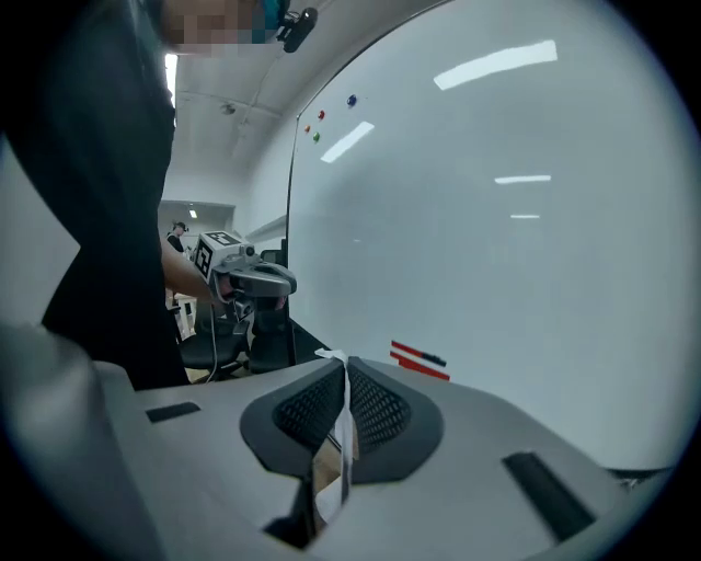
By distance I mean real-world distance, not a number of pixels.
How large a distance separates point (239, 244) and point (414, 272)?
0.992 ft

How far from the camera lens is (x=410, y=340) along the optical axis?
0.246m

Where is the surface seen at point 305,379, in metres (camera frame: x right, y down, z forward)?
(-0.022, 0.051, 0.075)

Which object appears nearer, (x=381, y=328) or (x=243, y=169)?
(x=381, y=328)

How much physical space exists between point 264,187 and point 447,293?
2449 mm

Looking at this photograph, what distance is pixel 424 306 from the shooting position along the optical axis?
0.226 m

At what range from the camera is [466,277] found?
179 millimetres

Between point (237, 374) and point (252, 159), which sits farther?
point (252, 159)

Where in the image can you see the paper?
[344, 439]

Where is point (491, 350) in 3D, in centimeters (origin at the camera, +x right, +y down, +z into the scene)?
(17.2, 8.6, 15.6)

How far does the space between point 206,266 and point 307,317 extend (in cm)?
34.5

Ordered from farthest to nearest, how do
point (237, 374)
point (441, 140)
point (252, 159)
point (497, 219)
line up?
point (252, 159), point (237, 374), point (441, 140), point (497, 219)

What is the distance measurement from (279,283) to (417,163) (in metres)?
0.272

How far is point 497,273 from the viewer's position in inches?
5.92

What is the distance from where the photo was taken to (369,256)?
30.0cm

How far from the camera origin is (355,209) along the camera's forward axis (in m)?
0.319

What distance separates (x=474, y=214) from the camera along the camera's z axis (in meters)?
0.163

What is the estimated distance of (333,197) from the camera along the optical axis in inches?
14.66
